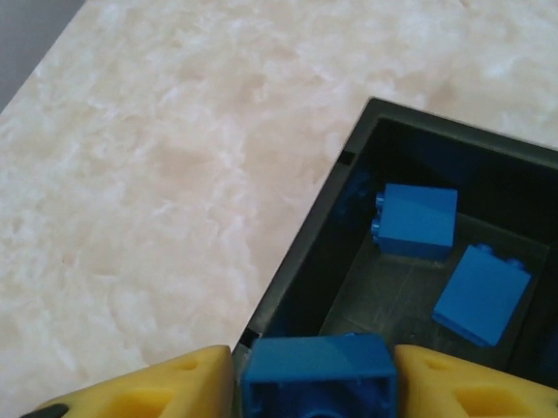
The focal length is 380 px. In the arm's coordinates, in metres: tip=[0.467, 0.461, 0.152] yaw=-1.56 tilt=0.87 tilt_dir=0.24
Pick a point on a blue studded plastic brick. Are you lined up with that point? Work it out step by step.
Blue studded plastic brick: pixel (320, 372)
Spot straight below the gripper: (312, 364)
Offset right in the image: about 0.004 m
Offset up in the image: about -0.002 m
Image right, in the arm's axes = (cos(yaw), sin(yaw)) = (cos(-1.56), sin(-1.56)) = (0.011, -1.000)
Image up, in the arm's axes = (-sin(yaw), cos(yaw)) = (1.000, 0.011)
Move = offset right * image right + offset up * image up = 0.004 * (0.011, -1.000) + (-0.002) * (1.000, 0.011) = (-0.002, -0.004) m
New position = tip + move = (0.467, 0.461) + (-0.002, -0.004) = (0.465, 0.457) m
Distance to move = sqrt((-0.002)^2 + (-0.004)^2) = 0.004 m
Lined up (within 0.02 m)? 0.004 < 0.02, so yes
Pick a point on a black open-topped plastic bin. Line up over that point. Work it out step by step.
Black open-topped plastic bin: pixel (292, 275)
Spot straight below the gripper: (312, 364)
Offset right in the image: about -0.023 m
Offset up in the image: about 0.037 m
Image right, in the arm's axes = (cos(yaw), sin(yaw)) = (cos(-1.56), sin(-1.56)) = (0.011, -1.000)
Image up, in the arm's axes = (-sin(yaw), cos(yaw)) = (1.000, 0.011)
Move = offset right * image right + offset up * image up = -0.023 * (0.011, -1.000) + 0.037 * (1.000, 0.011) = (0.037, 0.023) m
New position = tip + move = (0.467, 0.461) + (0.037, 0.023) = (0.504, 0.484) m
Distance to move = sqrt(0.037^2 + 0.023^2) = 0.044 m
Lined up to begin with (within 0.02 m)? 0.044 >= 0.02, so no
